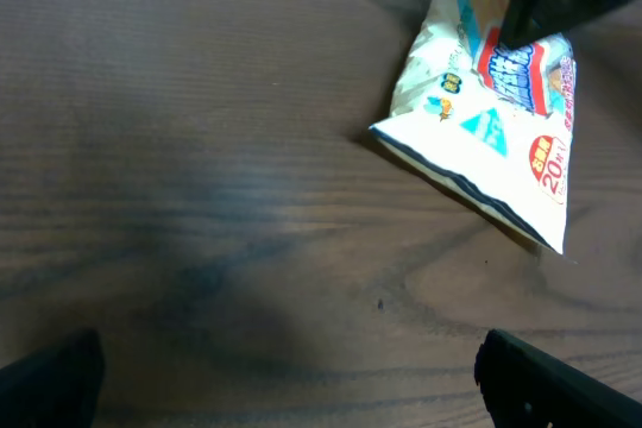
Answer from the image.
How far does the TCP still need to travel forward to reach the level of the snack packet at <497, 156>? 13.5 cm
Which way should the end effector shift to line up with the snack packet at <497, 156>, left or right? Right
